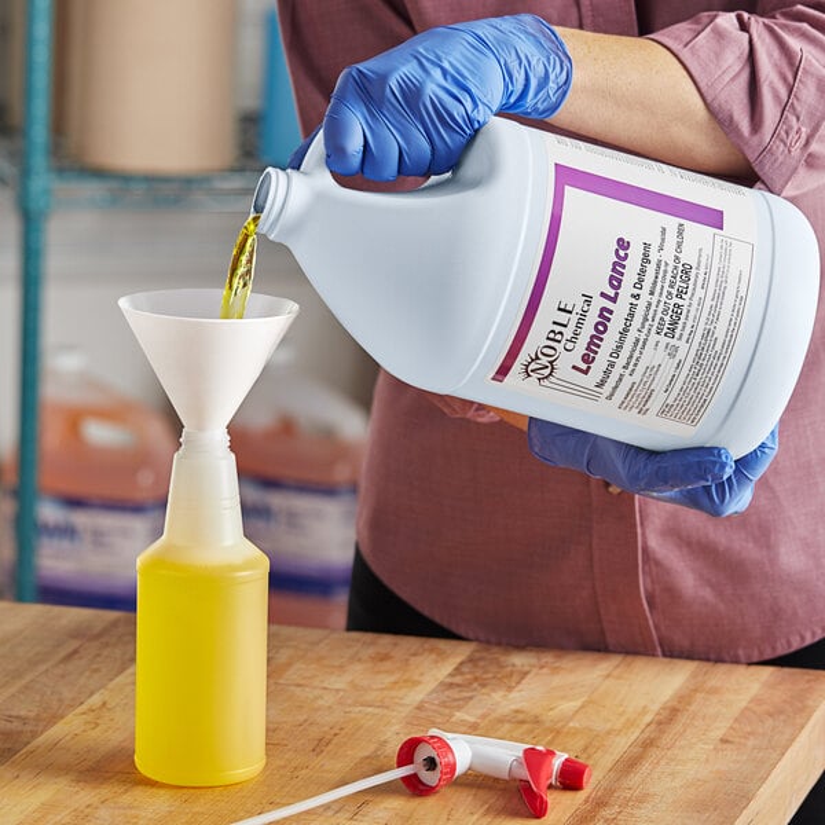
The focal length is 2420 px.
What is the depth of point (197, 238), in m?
2.85
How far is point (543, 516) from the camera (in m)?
1.55
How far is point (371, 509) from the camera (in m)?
1.63
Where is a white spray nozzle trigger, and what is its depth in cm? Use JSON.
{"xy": [454, 762], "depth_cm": 128.0}
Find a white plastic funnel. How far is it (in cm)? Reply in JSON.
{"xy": [206, 348], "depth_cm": 123.5}
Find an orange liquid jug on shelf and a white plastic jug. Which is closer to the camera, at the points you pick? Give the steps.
Orange liquid jug on shelf: pixel (301, 490), depth ≈ 263.9 cm
White plastic jug: pixel (567, 283), depth ≈ 124.0 cm
Comparison: 124.0 < 263.9
Closer: white plastic jug
